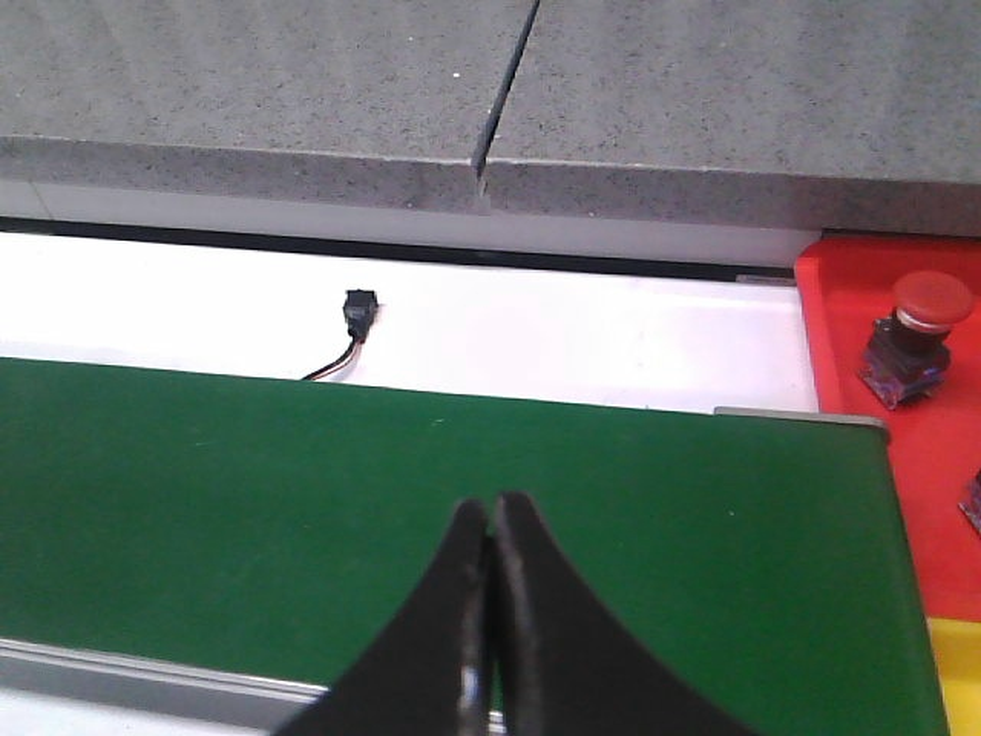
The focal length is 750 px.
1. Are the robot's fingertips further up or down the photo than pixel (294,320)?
Down.
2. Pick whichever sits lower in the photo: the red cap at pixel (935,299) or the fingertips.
The fingertips.
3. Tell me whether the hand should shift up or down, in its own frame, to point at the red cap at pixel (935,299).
Down.
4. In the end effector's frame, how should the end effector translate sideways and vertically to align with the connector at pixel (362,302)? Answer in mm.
Left 89 millimetres and down 78 millimetres.
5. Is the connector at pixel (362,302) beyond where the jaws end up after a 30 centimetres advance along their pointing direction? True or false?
True.
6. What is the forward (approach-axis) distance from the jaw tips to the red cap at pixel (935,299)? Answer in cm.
27.8 centimetres.
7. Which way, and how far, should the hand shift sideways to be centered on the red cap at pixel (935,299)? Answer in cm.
Right 22.5 centimetres.
